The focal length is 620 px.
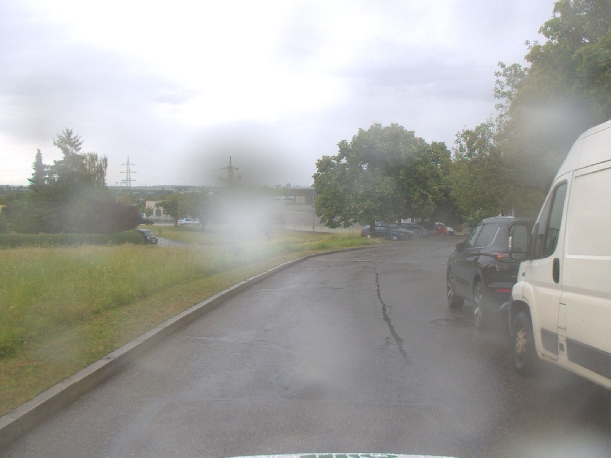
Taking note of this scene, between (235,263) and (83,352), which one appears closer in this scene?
(83,352)

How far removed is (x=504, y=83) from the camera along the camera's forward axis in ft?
54.7

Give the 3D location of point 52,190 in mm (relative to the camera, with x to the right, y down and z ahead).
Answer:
(-31775, -4582, 77971)

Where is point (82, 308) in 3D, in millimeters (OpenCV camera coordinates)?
(-3209, 1092, 8929)

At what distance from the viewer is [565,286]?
18.5 feet

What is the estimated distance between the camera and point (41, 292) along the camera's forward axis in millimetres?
9940

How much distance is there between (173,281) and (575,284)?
9741 millimetres

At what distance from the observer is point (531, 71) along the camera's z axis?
10297mm

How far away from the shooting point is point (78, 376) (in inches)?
231

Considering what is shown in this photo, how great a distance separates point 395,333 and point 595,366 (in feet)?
14.0

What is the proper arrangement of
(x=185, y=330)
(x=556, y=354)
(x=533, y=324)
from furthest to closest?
(x=185, y=330), (x=533, y=324), (x=556, y=354)

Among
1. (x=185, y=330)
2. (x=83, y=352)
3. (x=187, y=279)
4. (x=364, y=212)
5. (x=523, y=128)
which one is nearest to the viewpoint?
(x=83, y=352)

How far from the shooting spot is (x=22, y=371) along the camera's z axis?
19.7 ft

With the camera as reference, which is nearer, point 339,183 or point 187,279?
point 187,279

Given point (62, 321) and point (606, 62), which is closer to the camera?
point (606, 62)

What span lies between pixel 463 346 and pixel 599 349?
3.28m

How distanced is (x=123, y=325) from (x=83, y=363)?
87.1 inches

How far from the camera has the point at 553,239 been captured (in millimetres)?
6053

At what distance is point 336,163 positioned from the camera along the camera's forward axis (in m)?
50.1

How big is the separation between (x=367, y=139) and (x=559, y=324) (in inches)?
1631

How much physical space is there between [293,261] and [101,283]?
12.9 metres

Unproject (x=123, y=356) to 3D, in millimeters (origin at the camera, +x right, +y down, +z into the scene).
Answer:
(-2011, 1344, 6859)

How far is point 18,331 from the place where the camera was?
23.4 ft
